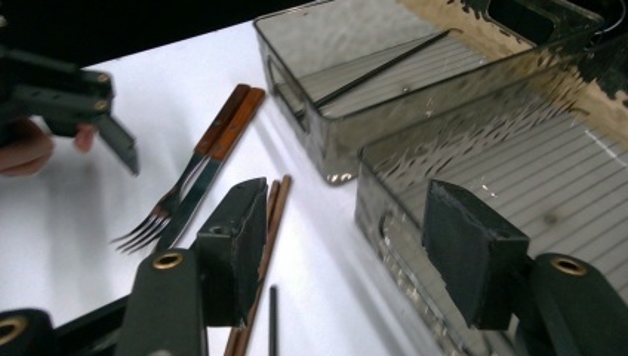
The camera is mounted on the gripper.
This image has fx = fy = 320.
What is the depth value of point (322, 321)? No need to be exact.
~21 cm
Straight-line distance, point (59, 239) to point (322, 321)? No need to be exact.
~22 cm
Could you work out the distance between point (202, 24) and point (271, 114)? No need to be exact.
~25 cm
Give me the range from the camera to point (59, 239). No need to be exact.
~25 cm
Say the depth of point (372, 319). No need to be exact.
~20 cm
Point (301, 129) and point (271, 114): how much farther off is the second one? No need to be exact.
~5 cm
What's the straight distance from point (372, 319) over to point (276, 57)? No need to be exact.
~20 cm
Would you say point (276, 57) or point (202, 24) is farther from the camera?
Point (202, 24)
